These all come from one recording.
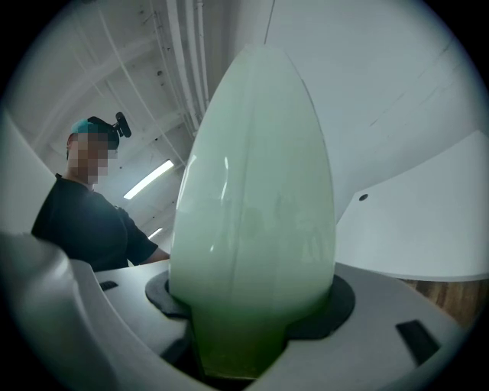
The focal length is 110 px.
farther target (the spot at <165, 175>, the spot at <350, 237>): the spot at <165, 175>
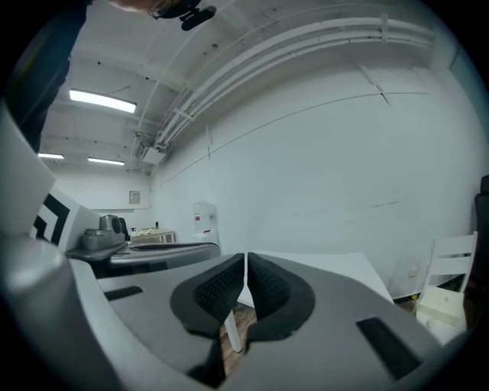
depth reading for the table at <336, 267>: 1.7 ft
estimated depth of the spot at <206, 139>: 6.2 ft
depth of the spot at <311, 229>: 3.1 ft
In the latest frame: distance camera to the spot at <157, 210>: 11.2 ft
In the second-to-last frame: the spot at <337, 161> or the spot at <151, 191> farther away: the spot at <151, 191>
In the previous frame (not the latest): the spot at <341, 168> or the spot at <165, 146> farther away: the spot at <165, 146>
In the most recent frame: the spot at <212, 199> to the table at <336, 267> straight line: 5.4 ft
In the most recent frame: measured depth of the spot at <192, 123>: 7.2 ft
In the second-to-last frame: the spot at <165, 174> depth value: 9.1 ft
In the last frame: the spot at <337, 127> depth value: 2.6 ft
